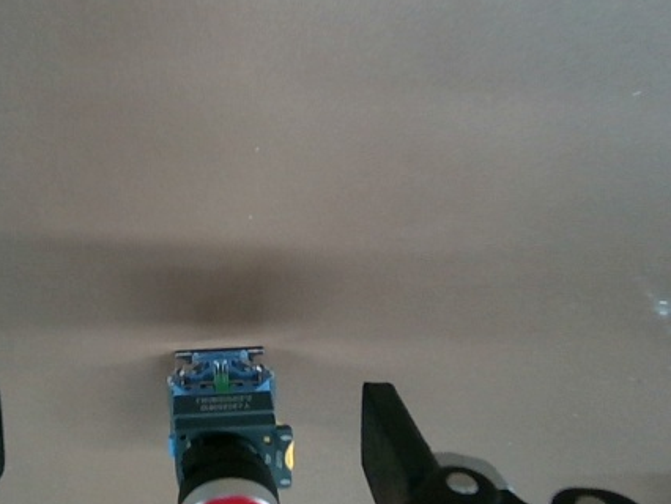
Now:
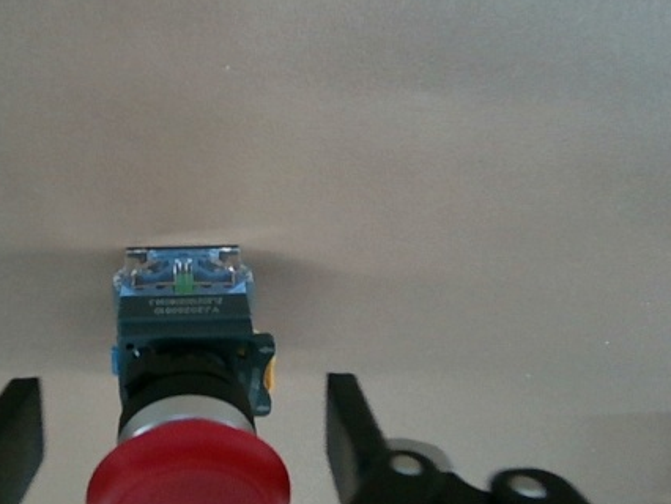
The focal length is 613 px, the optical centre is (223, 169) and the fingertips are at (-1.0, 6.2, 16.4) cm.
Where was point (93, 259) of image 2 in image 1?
[150, 360]
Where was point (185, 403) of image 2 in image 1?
[226, 485]
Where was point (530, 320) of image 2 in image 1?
[507, 397]
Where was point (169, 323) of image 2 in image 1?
[212, 418]
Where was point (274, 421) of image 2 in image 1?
[294, 494]
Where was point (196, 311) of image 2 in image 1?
[232, 407]
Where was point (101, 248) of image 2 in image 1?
[155, 350]
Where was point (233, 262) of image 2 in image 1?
[259, 361]
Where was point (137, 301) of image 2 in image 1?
[187, 400]
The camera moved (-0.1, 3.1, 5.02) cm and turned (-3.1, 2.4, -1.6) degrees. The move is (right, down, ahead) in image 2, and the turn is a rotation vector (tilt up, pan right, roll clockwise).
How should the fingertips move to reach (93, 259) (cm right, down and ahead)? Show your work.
In image 1: (150, 360)
Lens distortion: small
With the camera's turn undone = (150, 360) rotated by (3.1, -2.4, 1.6) degrees = (120, 323)
Shift in y = 323 - 259 = 64 px
Pixels from centre = 323 - 169 = 154 px
Depth = (focal length · move down - pixels from centre · move ahead) / shift = (613 · 3.1 - 154 · 5.02) / 64 = (1900.3 - 773.08) / 64 = 1127.22 / 64 = 17.6 cm
Right of the camera = (x - centre x) · depth / focal length = (93 - 223) · 17.6 / 613 = -3.7 cm
Down from the camera = (y - centre y) · depth / focal length = (259 - 169) · 17.6 / 613 = 2.6 cm
Offset = (right, down, depth) - fingertips = (-3.7, 2.6, 17.6) - (-1.0, 6.2, 16.4) = (-2.7, -3.6, 1.2) cm
Is that point where the fingertips would close? no
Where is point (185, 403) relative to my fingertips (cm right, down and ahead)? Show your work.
In image 1: (226, 485)
Lens distortion: small
With the camera's turn undone = (226, 485) rotated by (3.1, -2.4, 1.6) degrees = (192, 444)
Shift in y = 444 - 403 = 41 px
Pixels from centre = 444 - 169 = 275 px
Depth = (focal length · move down - pixels from centre · move ahead) / shift = (613 · 3.1 - 275 · 5.02) / 41 = (1900.3 - 1380.5) / 41 = 519.8 / 41 = 12.7 cm
Right of the camera = (x - centre x) · depth / focal length = (185 - 223) · 12.7 / 613 = -0.8 cm
Down from the camera = (y - centre y) · depth / focal length = (403 - 169) · 12.7 / 613 = 4.8 cm
Offset = (right, down, depth) - fingertips = (-0.8, 4.8, 12.7) - (-1.0, 6.2, 16.4) = (0.2, -1.4, -3.7) cm
Is that point where the fingertips would close? maybe
